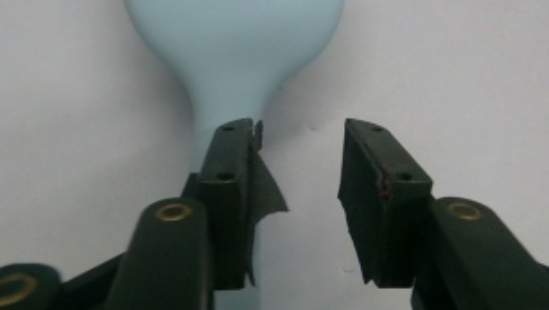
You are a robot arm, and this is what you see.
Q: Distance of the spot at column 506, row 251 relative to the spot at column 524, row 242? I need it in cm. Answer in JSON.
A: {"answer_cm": 11}
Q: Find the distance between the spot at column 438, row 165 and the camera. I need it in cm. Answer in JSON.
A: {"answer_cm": 16}
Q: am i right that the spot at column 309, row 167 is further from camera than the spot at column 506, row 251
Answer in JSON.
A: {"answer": true}
